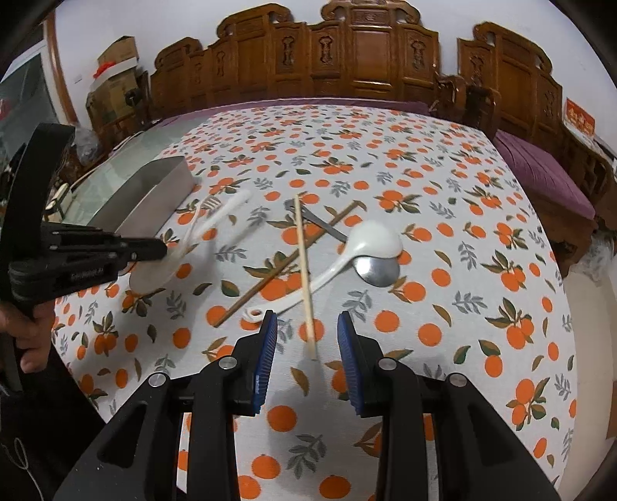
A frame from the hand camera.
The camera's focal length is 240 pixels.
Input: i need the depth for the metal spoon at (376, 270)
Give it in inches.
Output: 8.2
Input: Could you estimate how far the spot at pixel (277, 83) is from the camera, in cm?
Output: 108.5
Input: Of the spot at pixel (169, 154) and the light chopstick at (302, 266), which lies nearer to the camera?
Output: light chopstick at (302, 266)
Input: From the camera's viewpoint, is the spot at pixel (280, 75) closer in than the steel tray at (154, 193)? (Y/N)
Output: N
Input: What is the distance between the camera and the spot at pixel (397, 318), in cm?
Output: 18.4
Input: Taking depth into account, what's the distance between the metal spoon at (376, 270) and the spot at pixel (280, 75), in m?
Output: 1.375
